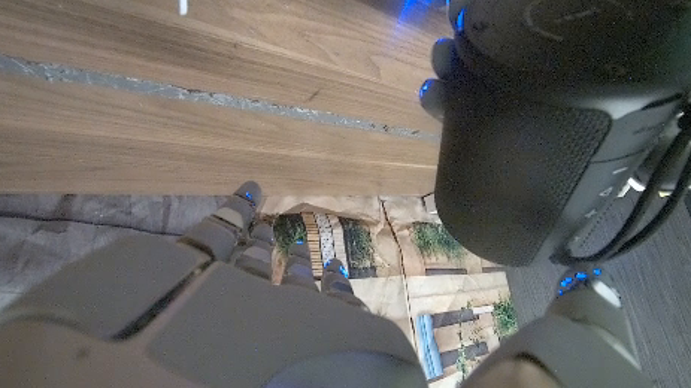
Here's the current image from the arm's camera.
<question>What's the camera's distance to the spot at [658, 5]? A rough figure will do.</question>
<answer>approximately 117 millimeters</answer>
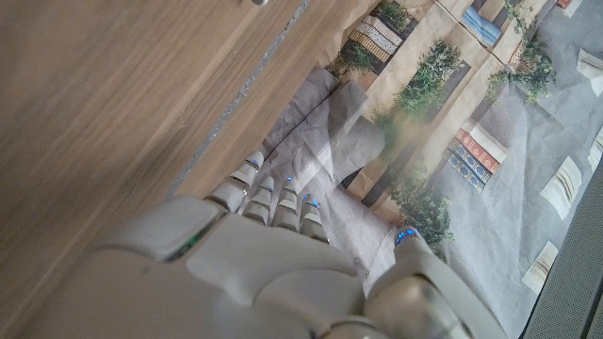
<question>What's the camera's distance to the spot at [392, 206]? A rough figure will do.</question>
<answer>approximately 545 millimeters</answer>
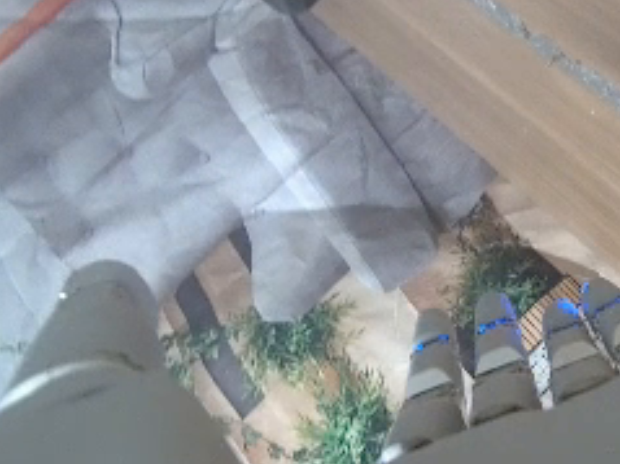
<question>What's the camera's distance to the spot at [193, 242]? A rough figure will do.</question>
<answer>approximately 719 millimeters</answer>
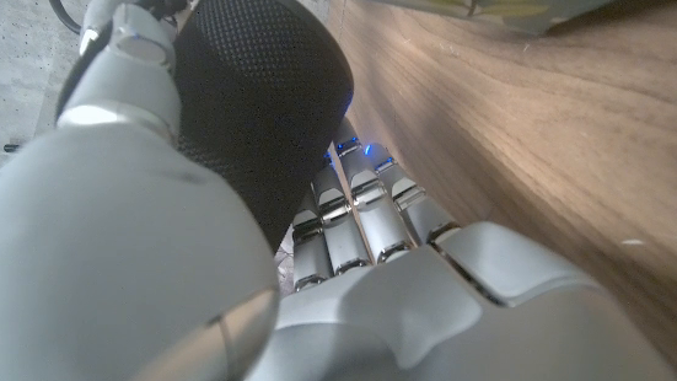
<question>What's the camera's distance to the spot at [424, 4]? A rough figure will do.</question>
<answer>approximately 104 millimeters</answer>
